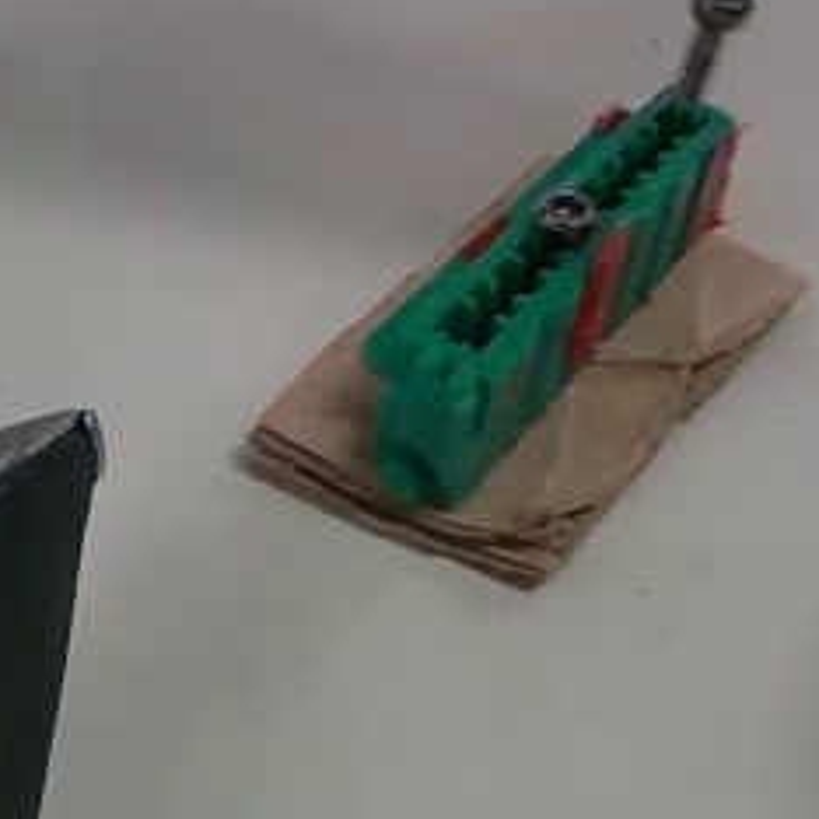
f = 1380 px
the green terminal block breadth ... 0.014 metres
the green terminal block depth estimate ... 0.107 metres
